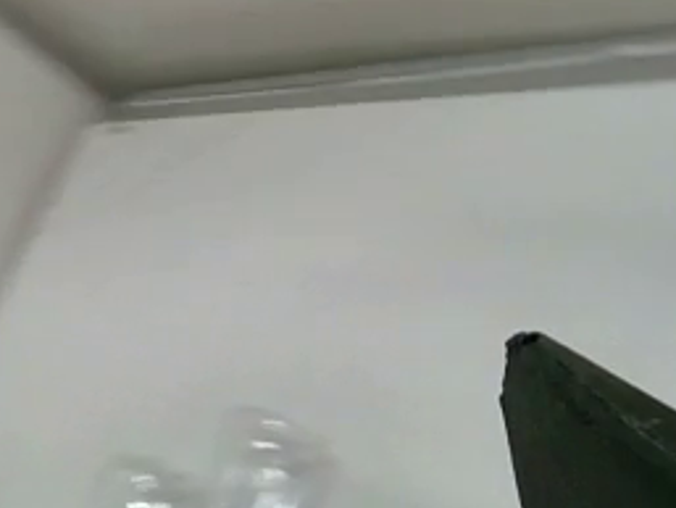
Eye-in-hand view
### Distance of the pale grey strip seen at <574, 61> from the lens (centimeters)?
69.2

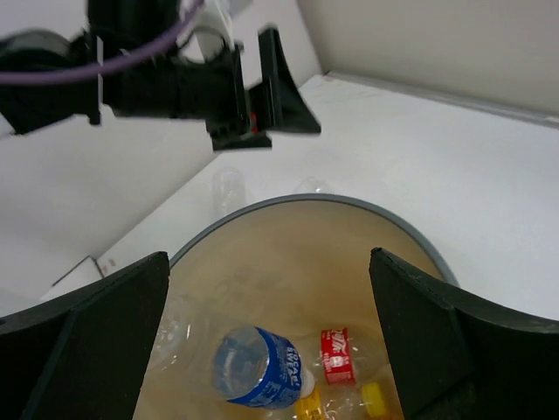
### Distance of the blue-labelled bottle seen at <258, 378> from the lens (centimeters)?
26.5

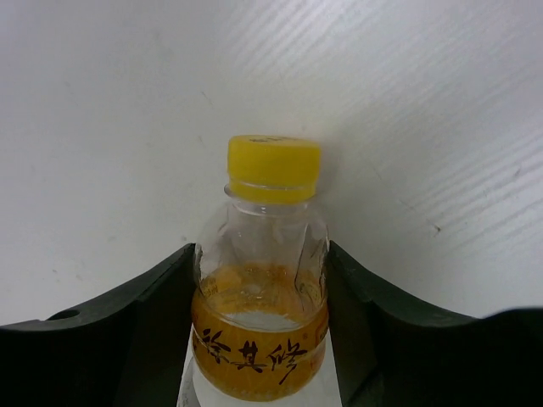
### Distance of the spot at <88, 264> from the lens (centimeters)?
20.6

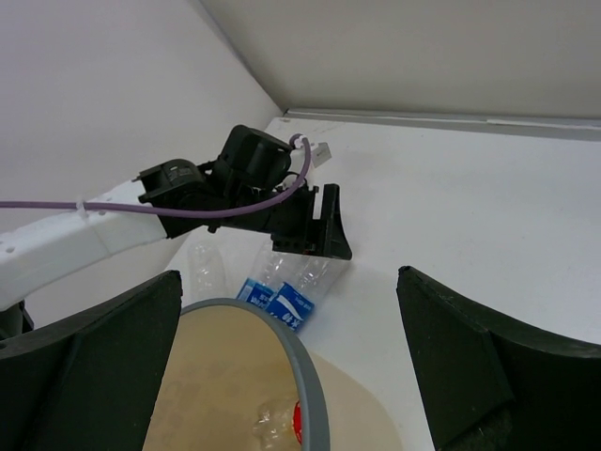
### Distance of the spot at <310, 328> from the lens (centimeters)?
56.1

